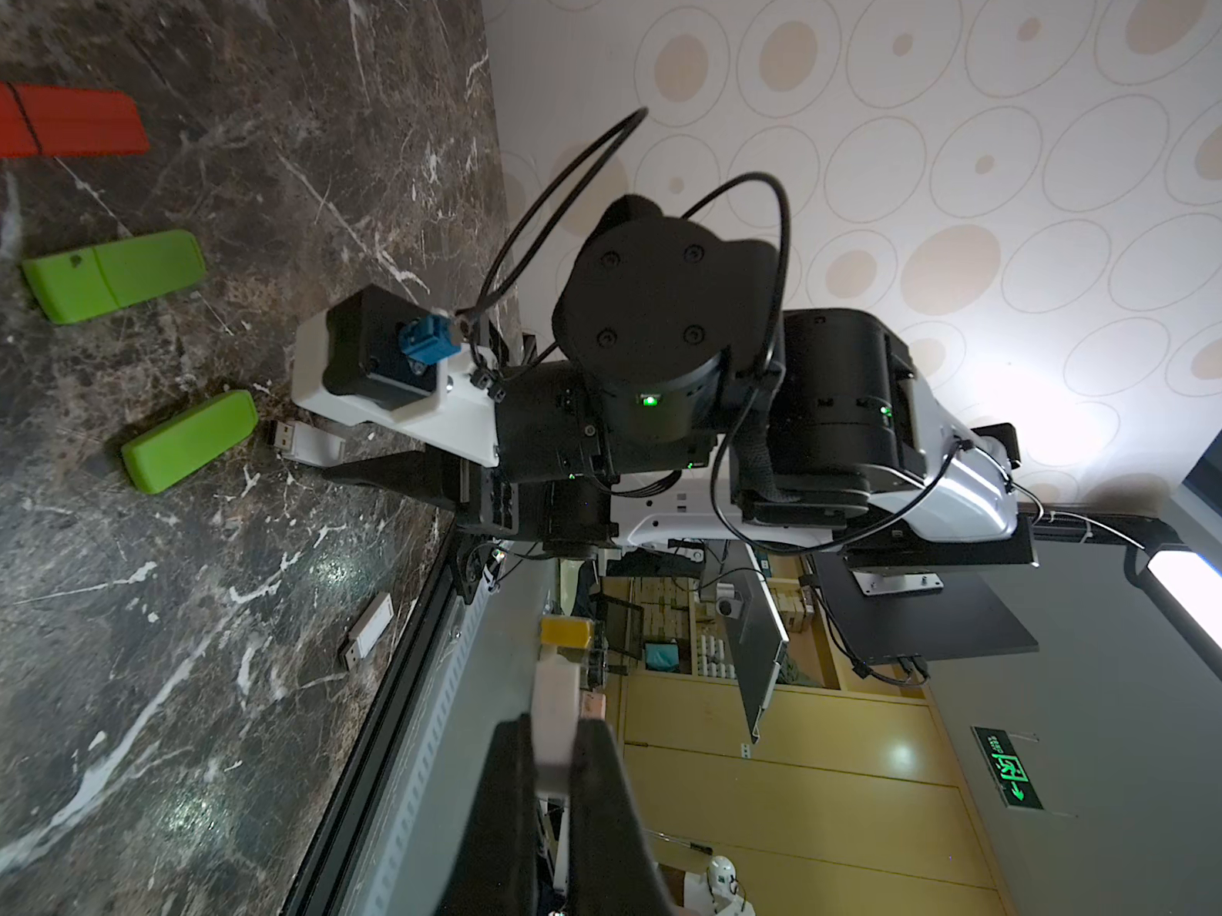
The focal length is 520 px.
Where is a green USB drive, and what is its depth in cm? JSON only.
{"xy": [193, 439], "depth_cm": 19.9}
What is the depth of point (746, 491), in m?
0.236
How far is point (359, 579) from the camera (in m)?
0.333
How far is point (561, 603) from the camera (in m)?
1.008
